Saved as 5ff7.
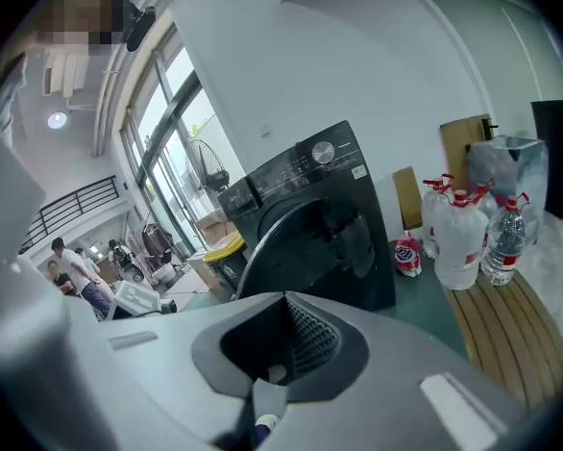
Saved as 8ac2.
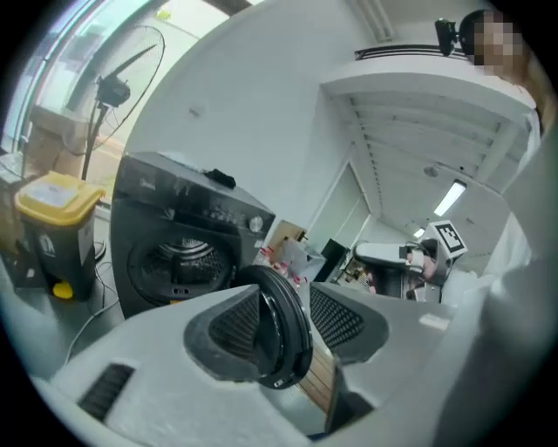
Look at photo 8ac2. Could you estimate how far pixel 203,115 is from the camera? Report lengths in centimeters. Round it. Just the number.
76
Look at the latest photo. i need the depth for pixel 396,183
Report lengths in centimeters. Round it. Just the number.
241
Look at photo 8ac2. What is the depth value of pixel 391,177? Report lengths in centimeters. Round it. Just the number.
235
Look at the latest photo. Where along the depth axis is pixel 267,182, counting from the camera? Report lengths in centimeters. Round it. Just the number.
137
